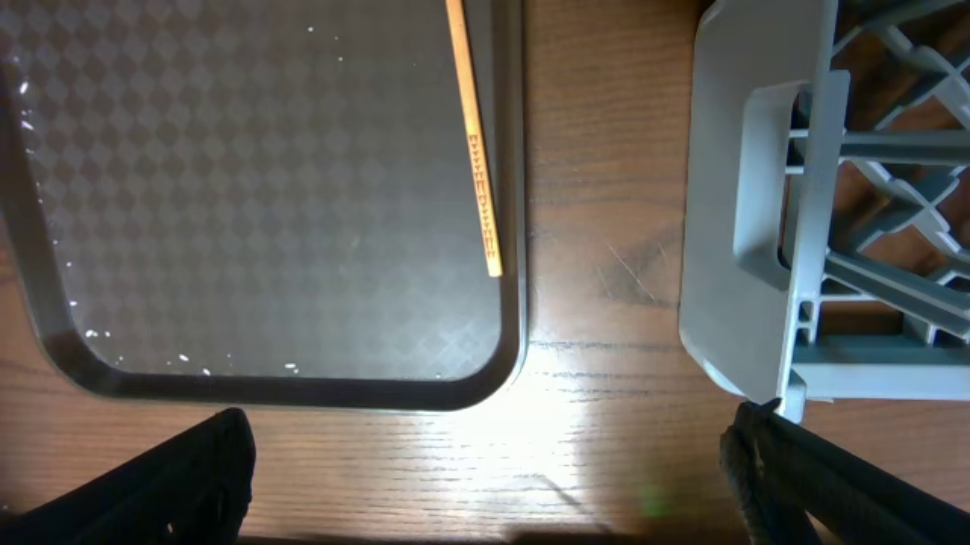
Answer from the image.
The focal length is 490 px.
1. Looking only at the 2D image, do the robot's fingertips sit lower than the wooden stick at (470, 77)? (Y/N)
Y
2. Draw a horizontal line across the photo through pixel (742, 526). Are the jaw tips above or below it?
above
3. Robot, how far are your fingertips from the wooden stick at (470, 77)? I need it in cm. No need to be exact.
roughly 19 centimetres
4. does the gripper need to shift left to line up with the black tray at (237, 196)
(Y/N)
Y
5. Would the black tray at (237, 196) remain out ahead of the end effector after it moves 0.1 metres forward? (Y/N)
Y
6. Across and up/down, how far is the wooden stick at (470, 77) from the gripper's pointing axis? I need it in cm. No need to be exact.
left: 1 centimetre; up: 6 centimetres
